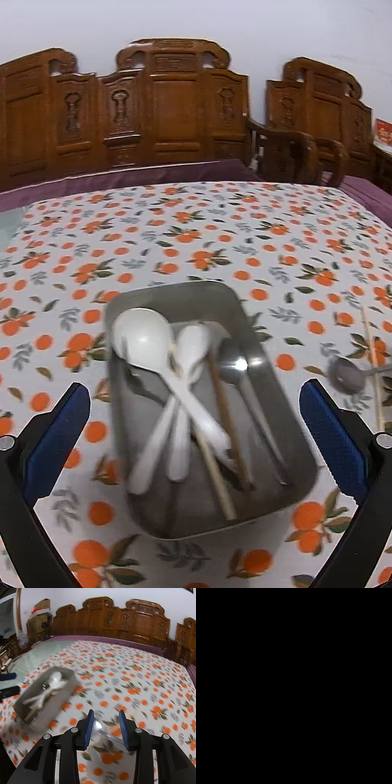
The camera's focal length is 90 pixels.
[request] Camera distance of the surface at [158, 707]? A rough figure will do. Spell it out.
[reply] two hundred thirty millimetres
[request] Is the surface at [160, 620] out past 500 millimetres from the camera?
[reply] yep
[request] What's the depth of the surface at [32, 659] in this frame? A rough figure will do. Spell it out.
[reply] five hundred forty-three millimetres
[request] How far from the camera would you say the surface at [60, 617] is? A rough figure will do. Spell it out.
[reply] one thousand three hundred sixty-six millimetres
[request] How far off is the surface at [98, 721] from whoever took this picture? A rough figure will do. Spell it out.
[reply] two hundred thirteen millimetres
[request] What's the depth to the surface at [125, 641]? A rough figure will do. Spell it out.
[reply] one thousand twenty-one millimetres
[request] please estimate depth for the surface at [67, 655]
A rough figure will do. Spell it out.
[reply] four hundred ninety-four millimetres
[request] Judging from the image, how far is the surface at [32, 659] from the surface at [60, 617]? A rough figure will do. Spell it out.
[reply] one thousand four hundred sixty-three millimetres
